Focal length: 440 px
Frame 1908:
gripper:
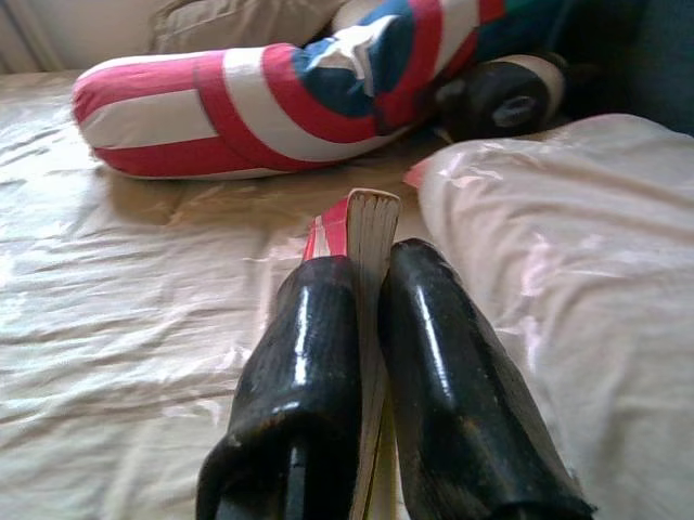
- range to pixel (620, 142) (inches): 22.9
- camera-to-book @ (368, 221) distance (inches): 3.8
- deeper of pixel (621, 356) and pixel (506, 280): pixel (506, 280)
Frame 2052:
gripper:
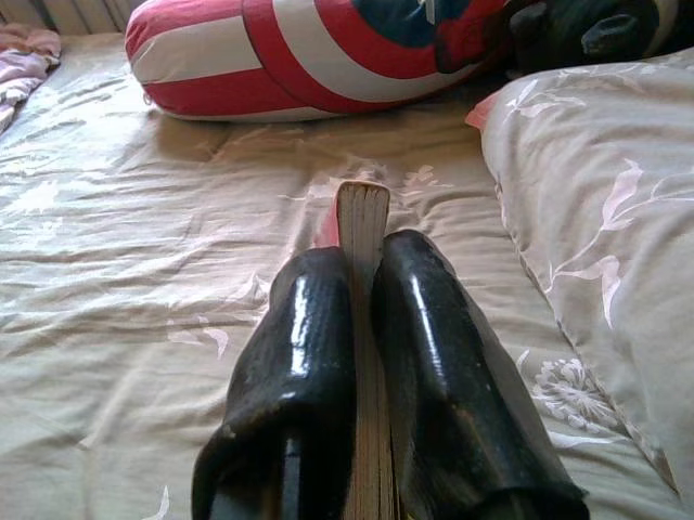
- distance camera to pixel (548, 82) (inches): 19.3
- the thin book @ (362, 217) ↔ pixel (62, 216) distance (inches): 24.2
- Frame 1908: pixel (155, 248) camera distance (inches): 25.4
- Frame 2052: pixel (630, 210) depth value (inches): 12.8
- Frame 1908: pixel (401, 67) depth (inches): 26.9
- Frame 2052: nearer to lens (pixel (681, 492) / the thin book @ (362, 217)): thin book @ (362, 217)
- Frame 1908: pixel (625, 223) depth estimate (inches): 17.9
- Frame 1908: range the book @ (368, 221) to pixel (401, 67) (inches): 26.0
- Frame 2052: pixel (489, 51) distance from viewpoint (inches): 25.4
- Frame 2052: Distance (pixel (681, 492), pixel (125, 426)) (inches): 14.4
